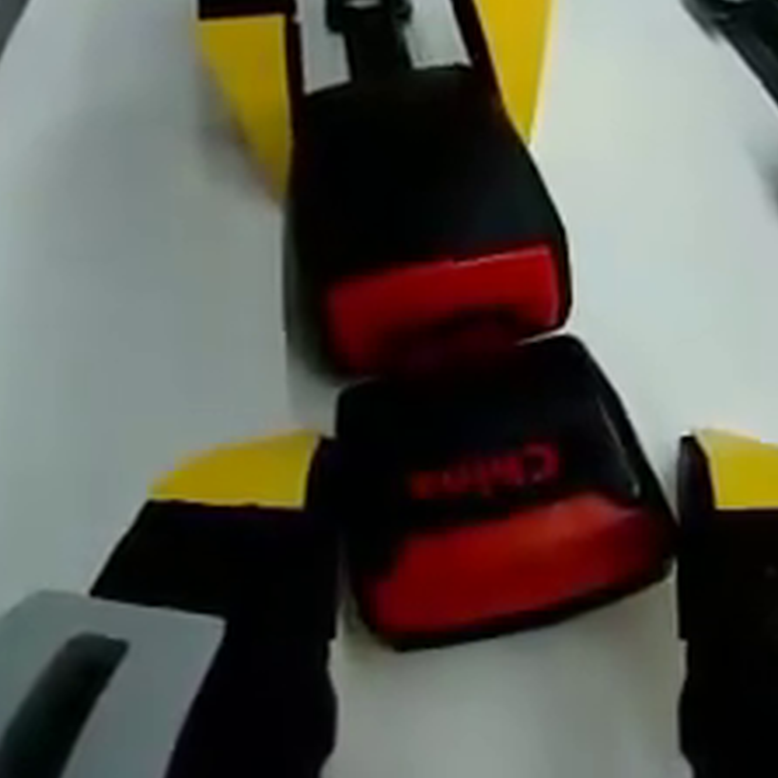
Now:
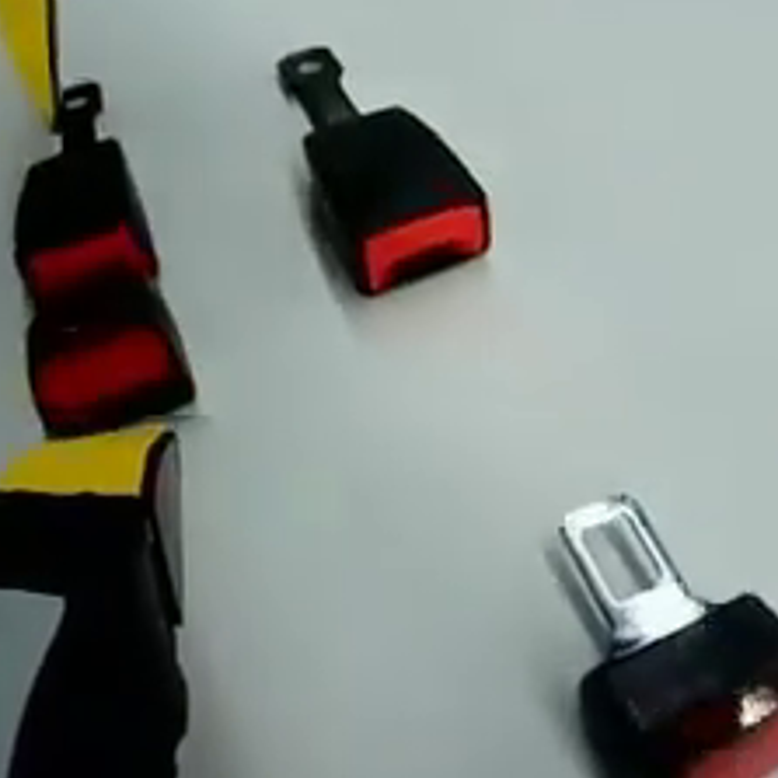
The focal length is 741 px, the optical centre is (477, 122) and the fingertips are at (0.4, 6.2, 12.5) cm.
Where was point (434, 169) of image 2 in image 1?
out of view
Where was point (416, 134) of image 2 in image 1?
out of view
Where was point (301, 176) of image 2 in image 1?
[773, 150]
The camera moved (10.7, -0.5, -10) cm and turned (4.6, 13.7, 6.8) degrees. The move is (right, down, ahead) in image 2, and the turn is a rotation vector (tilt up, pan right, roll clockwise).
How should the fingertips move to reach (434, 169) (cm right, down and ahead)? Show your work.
In image 1: out of view, so can't triangulate
Depth by eye ≈ 25.1 cm
Right of the camera = (x − centre x) × depth ÷ focal length = (434 − 477) × 25.1 ÷ 741 = -1.5 cm
Down from the camera = (y − centre y) × depth ÷ focal length = (169 − 122) × 25.1 ÷ 741 = 1.6 cm
From the fingertips = (right, down, depth) − fingertips = (-1.5, 1.6, 25.1) − (0.4, 6.2, 12.5) = (-1.9, -4.6, 12.6) cm
Would the fingertips close on that exact spot? no
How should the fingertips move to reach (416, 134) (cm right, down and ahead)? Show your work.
In image 1: out of view, so can't triangulate
Depth by eye ≈ 26.8 cm
Right of the camera = (x − centre x) × depth ÷ focal length = (416 − 477) × 26.8 ÷ 741 = -2.2 cm
Down from the camera = (y − centre y) × depth ÷ focal length = (134 − 122) × 26.8 ÷ 741 = 0.4 cm
From the fingertips = (right, down, depth) − fingertips = (-2.2, 0.4, 26.8) − (0.4, 6.2, 12.5) = (-2.6, -5.8, 14.3) cm
Would the fingertips close on that exact spot? no
